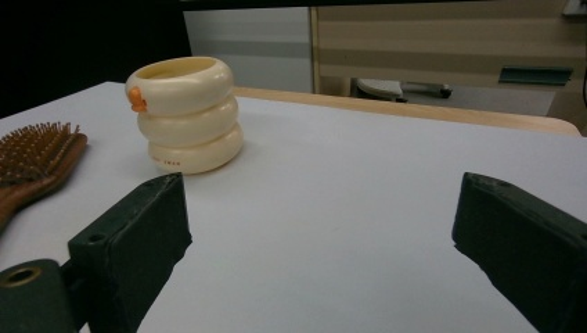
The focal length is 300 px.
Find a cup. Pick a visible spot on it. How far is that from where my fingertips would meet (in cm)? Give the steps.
Where the fingertips would meet: at (316, 184), depth ≈ 11.2 cm
Cup: at (187, 114), depth ≈ 27.5 cm
Ahead = object depth - fingertip depth = 27.5 - 11.2 = 16.3 cm
Right of the fingertips ≈ -10.5 cm
Down from the fingertips ≈ -5.4 cm
Straight-line distance = √(ahead² + right² + down²) = √(16.3² + (-10.5)² + (-5.4)²) = 20.1 cm
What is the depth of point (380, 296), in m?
0.181
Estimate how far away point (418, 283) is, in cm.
18.6
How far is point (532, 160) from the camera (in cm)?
28.5
